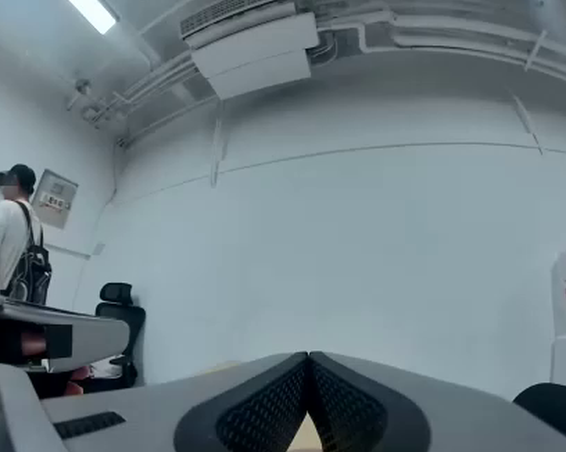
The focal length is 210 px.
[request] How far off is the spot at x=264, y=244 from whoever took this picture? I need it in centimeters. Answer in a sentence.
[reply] Looking through the camera, the spot at x=264, y=244 is about 126.3 centimeters away.
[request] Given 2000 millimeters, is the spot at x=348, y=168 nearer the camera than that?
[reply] yes
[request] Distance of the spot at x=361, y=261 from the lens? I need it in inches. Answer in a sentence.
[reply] The z-distance from the camera to the spot at x=361, y=261 is 40.8 inches.
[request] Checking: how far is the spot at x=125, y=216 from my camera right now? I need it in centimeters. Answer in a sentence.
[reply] The range from the camera to the spot at x=125, y=216 is 192.0 centimeters.
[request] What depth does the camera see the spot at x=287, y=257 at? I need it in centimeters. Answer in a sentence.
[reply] Along the camera's viewing axis, the spot at x=287, y=257 is 118.6 centimeters out.
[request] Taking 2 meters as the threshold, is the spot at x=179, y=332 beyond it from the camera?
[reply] no
